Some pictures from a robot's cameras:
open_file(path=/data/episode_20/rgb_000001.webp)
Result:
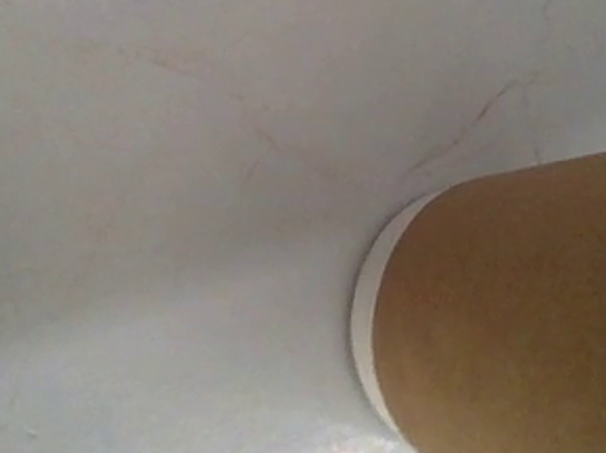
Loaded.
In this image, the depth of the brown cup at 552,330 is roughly 114 millimetres.
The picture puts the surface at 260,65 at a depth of 168 millimetres.
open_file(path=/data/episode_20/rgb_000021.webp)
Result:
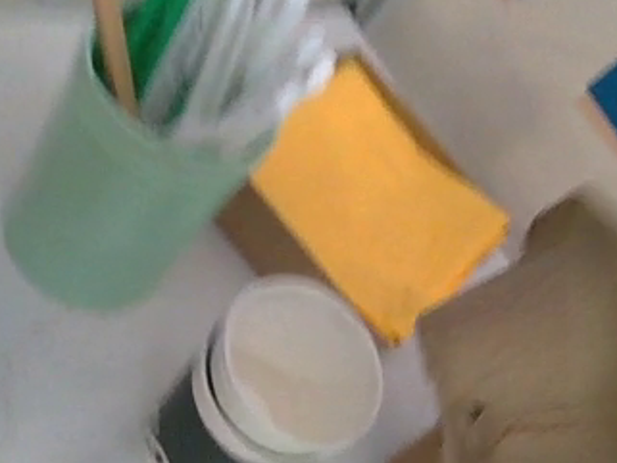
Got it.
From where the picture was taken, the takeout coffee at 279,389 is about 341 millimetres away.
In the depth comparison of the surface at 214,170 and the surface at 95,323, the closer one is the surface at 214,170.
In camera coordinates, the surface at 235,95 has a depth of 403 millimetres.
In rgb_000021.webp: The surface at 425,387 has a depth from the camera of 575 millimetres.
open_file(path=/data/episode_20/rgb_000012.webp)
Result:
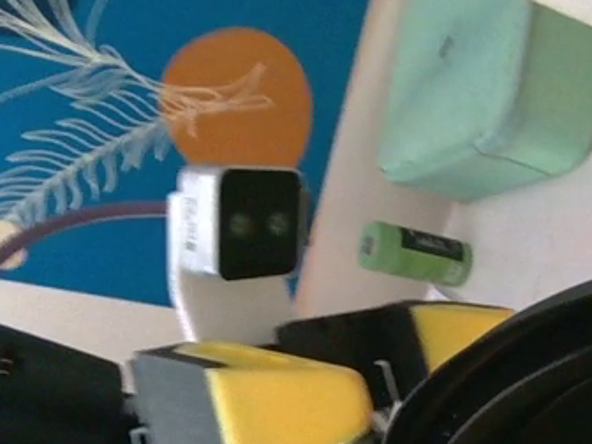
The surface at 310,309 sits 807 millimetres from the camera.
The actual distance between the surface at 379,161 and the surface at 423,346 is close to 511 millimetres.
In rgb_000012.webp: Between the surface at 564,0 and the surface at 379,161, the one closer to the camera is the surface at 564,0.
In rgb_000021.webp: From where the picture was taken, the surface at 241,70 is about 399 millimetres away.
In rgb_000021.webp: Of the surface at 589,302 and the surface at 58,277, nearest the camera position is the surface at 589,302.
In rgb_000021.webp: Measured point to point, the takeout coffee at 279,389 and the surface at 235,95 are 157 millimetres apart.
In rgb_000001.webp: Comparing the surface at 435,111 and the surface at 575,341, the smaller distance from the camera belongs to the surface at 575,341.
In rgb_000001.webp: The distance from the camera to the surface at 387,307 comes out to 164 millimetres.
